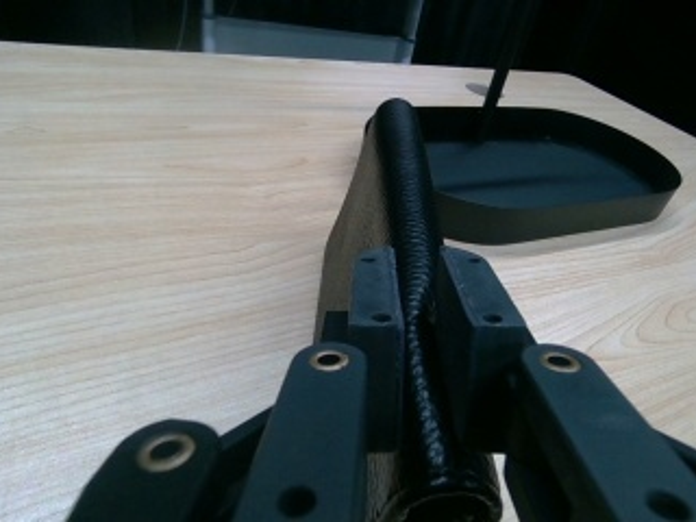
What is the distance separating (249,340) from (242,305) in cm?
2.2

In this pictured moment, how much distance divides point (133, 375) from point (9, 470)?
0.156ft

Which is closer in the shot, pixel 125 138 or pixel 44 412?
pixel 44 412

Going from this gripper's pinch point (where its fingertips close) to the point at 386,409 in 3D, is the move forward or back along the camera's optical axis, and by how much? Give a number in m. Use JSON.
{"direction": "back", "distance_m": 0.035}

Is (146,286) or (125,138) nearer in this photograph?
(146,286)

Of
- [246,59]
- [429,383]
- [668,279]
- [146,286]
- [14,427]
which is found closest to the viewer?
[429,383]

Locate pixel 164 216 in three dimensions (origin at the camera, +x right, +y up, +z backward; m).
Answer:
(-0.105, 0.026, -0.275)

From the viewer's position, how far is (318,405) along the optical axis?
62 mm

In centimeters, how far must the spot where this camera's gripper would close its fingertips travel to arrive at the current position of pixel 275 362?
11.2

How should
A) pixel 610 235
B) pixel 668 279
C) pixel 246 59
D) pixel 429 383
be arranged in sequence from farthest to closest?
pixel 246 59 > pixel 610 235 > pixel 668 279 > pixel 429 383

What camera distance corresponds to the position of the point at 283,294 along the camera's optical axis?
24.1 centimetres

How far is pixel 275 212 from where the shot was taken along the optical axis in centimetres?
29.6

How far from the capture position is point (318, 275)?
0.257m

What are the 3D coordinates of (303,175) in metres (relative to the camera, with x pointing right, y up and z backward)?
(-0.031, 0.061, -0.339)

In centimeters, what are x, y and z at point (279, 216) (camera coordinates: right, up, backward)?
(-4.2, 2.7, -29.4)

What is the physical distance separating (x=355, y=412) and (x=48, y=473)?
148 millimetres

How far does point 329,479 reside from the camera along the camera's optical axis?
0.050m

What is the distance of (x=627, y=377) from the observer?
0.236 metres

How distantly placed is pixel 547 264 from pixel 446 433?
25.2 centimetres

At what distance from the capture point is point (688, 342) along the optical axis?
0.871 feet

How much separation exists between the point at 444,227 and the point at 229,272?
0.139 metres

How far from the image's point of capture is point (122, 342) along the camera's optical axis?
20.3 centimetres

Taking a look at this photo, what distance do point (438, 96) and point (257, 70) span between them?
0.200 metres

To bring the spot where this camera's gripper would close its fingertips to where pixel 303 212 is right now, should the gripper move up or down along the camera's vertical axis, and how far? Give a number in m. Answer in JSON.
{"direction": "up", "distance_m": 0.039}

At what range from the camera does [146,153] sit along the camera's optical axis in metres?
0.326

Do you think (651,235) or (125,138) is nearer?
(125,138)

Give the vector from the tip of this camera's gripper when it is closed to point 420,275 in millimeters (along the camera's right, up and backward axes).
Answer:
(4, 4, -7)
